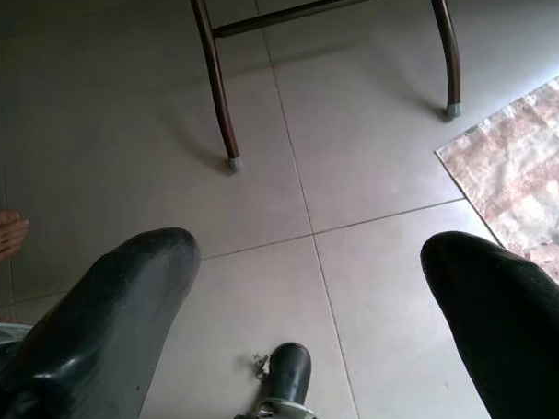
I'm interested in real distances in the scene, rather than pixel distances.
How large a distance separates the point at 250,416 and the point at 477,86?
69.1 cm

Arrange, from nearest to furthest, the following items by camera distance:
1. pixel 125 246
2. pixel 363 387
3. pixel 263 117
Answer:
pixel 125 246
pixel 363 387
pixel 263 117

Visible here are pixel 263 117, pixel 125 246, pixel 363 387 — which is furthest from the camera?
pixel 263 117

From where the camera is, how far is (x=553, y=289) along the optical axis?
6.5cm

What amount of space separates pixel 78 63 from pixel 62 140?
18.3cm

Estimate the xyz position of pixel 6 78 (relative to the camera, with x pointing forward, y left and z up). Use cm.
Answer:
(85.9, 63.3, 30.4)

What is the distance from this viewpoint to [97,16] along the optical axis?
0.85 metres

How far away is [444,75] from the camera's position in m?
0.71

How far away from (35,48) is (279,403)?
0.95 metres

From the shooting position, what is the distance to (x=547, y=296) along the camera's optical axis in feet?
0.21

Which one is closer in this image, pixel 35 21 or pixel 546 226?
pixel 546 226

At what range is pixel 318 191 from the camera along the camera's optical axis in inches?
27.45

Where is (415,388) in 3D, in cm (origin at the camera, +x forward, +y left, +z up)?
(60.8, -22.3, -29.3)

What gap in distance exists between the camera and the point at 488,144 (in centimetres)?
67.8

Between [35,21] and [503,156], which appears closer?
[503,156]

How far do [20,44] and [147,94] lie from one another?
339mm

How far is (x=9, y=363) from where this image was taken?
5.5cm

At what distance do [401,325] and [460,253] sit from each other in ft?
1.97

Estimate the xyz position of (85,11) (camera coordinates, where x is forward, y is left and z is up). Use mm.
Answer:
(857, 452, 461)

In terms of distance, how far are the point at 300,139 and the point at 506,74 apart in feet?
1.35

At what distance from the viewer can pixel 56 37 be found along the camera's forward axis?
2.815ft

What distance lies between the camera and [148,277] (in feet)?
0.24
